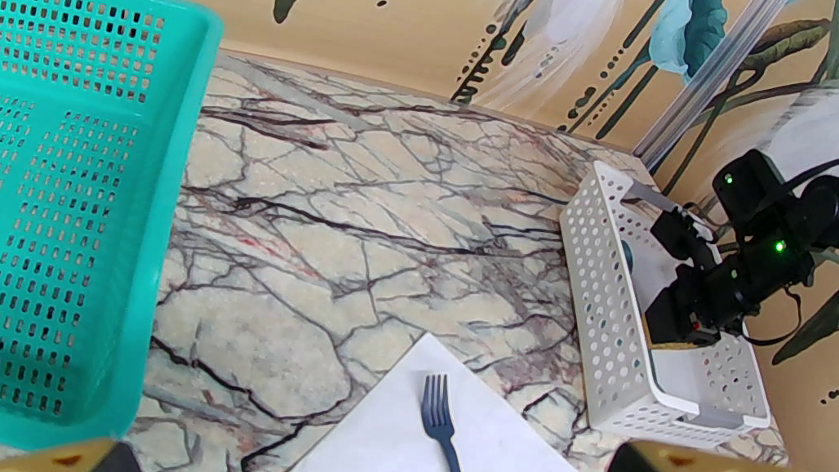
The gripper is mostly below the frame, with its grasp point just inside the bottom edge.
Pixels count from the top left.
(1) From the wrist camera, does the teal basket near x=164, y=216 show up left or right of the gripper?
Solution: Left.
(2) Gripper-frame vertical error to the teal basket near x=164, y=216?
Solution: 0.036m down.
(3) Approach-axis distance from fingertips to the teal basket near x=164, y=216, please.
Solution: 0.169m.
